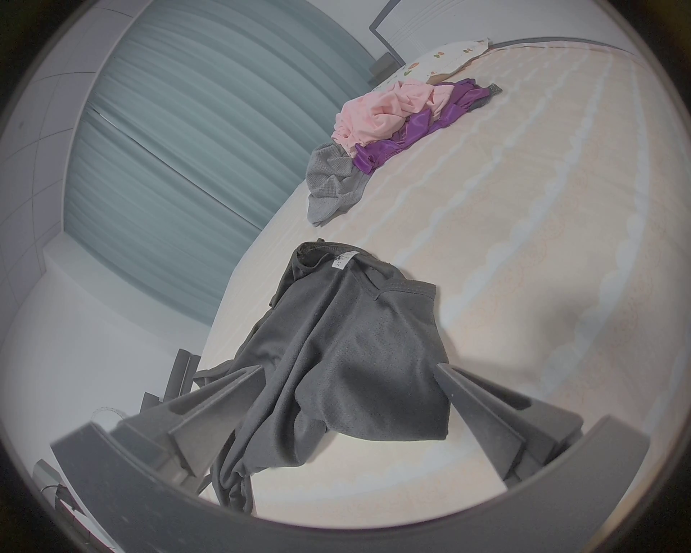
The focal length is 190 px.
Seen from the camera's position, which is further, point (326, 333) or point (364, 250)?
point (364, 250)

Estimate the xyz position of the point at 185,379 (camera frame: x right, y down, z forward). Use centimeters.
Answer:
(-179.9, 115.2, 153.2)

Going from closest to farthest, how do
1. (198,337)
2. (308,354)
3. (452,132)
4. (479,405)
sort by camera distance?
(479,405)
(308,354)
(452,132)
(198,337)

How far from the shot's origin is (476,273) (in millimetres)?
119

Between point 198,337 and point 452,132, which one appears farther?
point 198,337

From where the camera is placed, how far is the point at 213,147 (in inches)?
41.48

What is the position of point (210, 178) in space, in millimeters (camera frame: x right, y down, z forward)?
(-1081, -794, 1187)

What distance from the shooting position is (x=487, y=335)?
9.5 centimetres

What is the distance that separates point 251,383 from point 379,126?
40.0cm

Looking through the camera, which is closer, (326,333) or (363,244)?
(326,333)

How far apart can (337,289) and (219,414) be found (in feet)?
0.593

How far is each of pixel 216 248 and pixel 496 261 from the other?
6.578ft

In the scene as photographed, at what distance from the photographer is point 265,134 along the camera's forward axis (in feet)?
3.624

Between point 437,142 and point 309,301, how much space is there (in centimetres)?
31.5

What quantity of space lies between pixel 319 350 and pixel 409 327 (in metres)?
0.107

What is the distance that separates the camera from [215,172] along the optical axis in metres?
1.175

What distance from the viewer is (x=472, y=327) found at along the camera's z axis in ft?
0.344

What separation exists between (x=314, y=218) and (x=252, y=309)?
28.7cm

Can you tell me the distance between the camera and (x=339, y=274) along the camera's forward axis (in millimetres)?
227

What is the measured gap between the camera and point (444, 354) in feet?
0.343

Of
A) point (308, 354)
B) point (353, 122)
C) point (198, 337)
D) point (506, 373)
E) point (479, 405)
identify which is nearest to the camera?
point (479, 405)

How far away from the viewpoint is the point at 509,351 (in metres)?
0.081

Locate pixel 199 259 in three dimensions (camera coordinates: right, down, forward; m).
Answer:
(-1.475, -0.182, 1.594)
